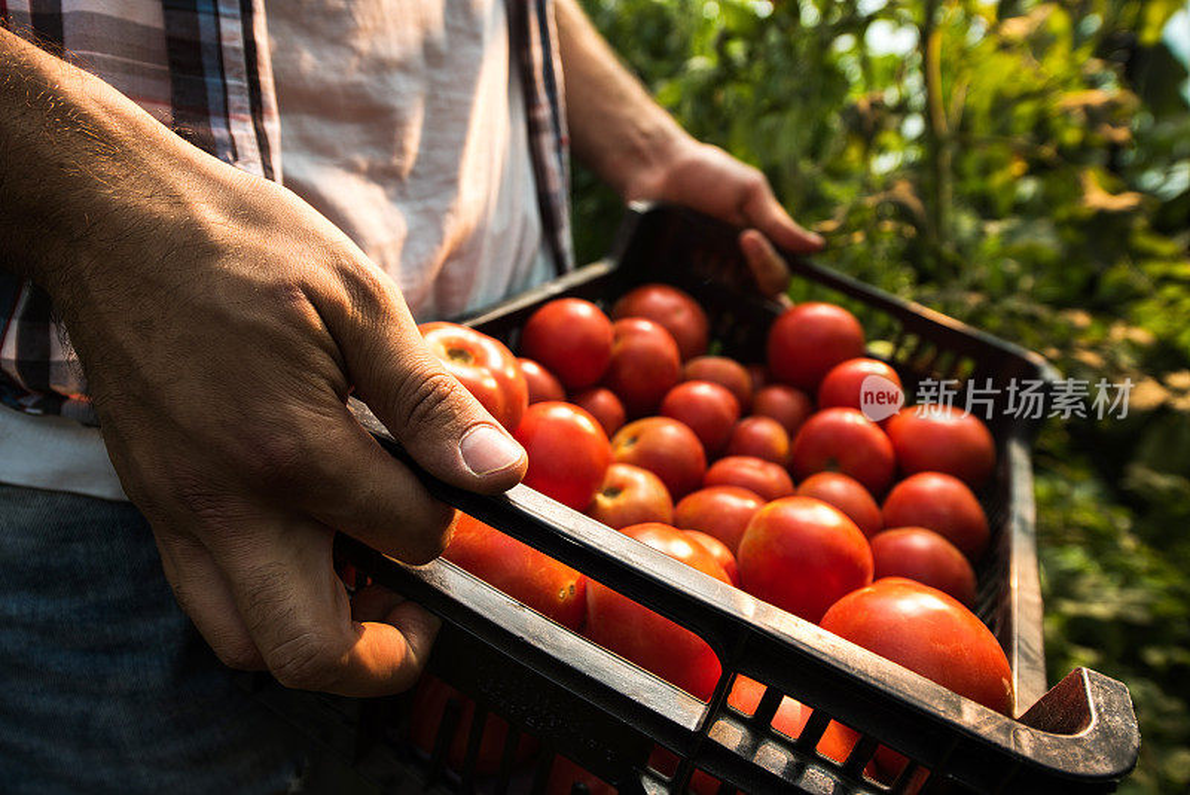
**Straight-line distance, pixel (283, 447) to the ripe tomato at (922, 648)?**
The actual distance between pixel (283, 447) and the ripe tomato at (922, 648) is close to 21.4 cm.

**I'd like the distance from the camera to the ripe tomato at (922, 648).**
Looking through the camera, the ripe tomato at (922, 648) is about 30.7 cm away.

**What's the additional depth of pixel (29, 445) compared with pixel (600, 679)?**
Relative to the camera, pixel (29, 445) is deeper than pixel (600, 679) by 7.7 cm.

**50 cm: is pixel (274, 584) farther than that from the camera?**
no

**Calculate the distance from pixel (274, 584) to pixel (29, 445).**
Between pixel (274, 584) and pixel (29, 445), the distance is 14.6 cm.

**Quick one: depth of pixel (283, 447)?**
The camera is separated from pixel (283, 447) by 25.5 cm.

